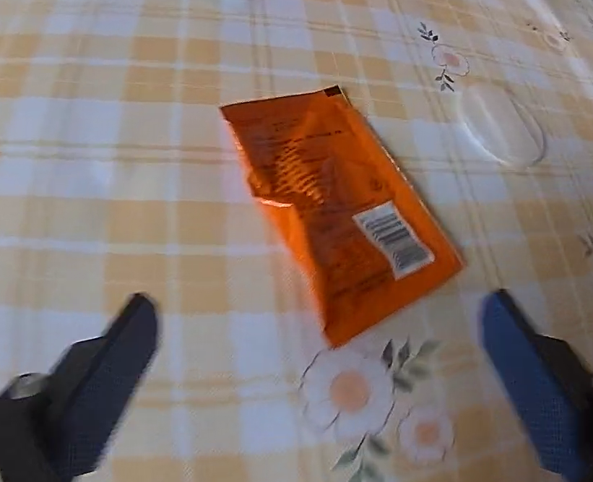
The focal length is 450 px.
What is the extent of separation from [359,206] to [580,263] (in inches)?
5.86

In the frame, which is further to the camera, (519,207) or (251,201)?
(519,207)

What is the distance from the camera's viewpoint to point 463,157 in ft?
0.78

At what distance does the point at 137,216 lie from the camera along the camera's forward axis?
0.580 ft

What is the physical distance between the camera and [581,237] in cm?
23.8

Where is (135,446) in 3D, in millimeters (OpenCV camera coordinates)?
(-57, 76, 141)

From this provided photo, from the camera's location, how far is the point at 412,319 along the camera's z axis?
188 mm

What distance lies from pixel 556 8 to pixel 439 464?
18.72 inches

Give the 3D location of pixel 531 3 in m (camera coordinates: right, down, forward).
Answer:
(0.248, -0.241, 0.369)

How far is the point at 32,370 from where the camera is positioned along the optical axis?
0.14 m

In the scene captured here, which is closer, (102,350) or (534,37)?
(102,350)

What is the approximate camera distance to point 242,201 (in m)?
0.19

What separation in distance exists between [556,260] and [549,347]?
168 millimetres

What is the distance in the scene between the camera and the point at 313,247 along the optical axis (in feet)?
0.57

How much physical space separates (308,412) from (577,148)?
0.874 ft

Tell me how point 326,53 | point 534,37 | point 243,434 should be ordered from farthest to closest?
point 534,37 → point 326,53 → point 243,434

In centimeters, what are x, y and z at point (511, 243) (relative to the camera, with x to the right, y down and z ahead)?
(11.6, 0.5, 22.1)

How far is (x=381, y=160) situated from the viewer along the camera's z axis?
21.6cm

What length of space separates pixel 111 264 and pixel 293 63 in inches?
5.83

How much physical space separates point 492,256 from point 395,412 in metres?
0.10

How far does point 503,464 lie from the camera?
0.17 meters

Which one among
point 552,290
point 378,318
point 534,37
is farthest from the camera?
point 534,37

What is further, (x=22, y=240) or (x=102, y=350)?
(x=22, y=240)
